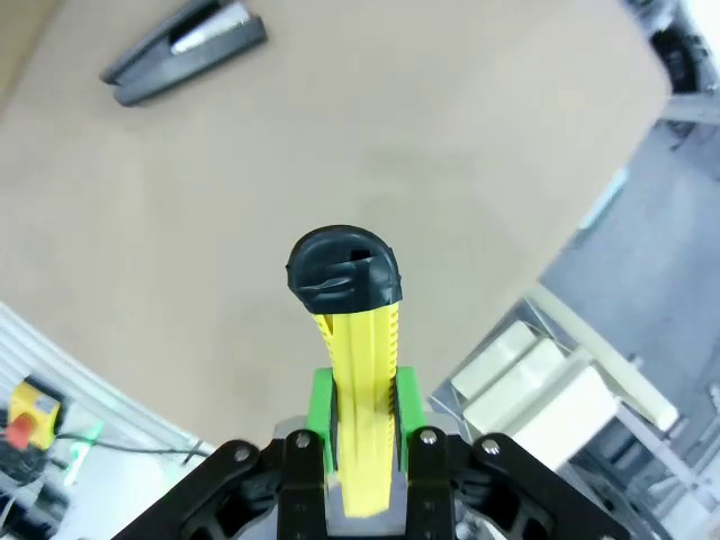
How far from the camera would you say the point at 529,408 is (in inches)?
29.59

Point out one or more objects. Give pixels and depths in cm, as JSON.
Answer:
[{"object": "yellow-and-black utility knife", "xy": [350, 322], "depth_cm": 12.7}, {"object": "black stapler", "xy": [186, 51], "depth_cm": 23.2}]

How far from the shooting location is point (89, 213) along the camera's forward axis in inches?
11.11

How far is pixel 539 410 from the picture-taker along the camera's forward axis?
2.403 feet

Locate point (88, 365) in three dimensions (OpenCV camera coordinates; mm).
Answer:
(-263, 84, 327)

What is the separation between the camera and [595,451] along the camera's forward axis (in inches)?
67.51

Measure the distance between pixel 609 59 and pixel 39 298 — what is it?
58.1 centimetres

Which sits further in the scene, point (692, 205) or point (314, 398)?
point (692, 205)

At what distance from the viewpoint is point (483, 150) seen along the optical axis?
0.313 m

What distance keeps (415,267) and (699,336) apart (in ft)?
7.887

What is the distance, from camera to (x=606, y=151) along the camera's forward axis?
328 millimetres

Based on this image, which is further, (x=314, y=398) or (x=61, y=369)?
(x=61, y=369)

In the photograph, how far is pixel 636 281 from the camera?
1536 mm

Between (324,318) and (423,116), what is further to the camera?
(423,116)

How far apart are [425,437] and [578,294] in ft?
5.401

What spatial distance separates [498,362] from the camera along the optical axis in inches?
50.30

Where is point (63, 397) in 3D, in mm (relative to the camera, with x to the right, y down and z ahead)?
(-441, 178, 474)
